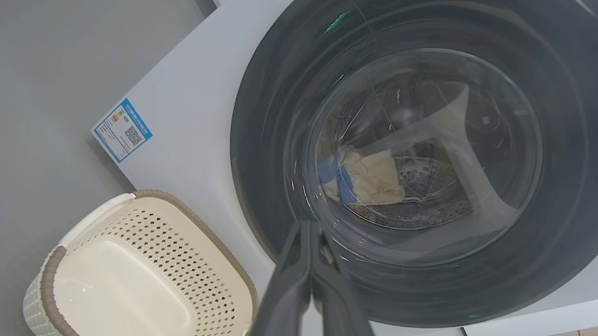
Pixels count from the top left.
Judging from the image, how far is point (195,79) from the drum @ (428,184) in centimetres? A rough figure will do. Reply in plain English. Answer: Measured point to point, point (195,79) and the drum @ (428,184) are 30 cm apart.
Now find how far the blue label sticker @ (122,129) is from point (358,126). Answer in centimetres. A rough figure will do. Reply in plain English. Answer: The distance separating point (358,126) and the blue label sticker @ (122,129) is roughly 31 cm.
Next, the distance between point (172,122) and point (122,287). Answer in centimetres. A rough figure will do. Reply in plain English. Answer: The estimated distance from point (122,287) to point (172,122) is 26 cm.
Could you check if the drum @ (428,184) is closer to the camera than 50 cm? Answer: yes
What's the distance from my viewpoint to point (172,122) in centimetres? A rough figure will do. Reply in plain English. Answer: Looking through the camera, point (172,122) is about 36 cm away.
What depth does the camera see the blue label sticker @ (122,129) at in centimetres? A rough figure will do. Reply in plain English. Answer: From where the picture was taken, the blue label sticker @ (122,129) is about 39 cm away.
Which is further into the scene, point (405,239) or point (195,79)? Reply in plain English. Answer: Ranking point (405,239) and point (195,79) by depth, the farther comes out as point (405,239).
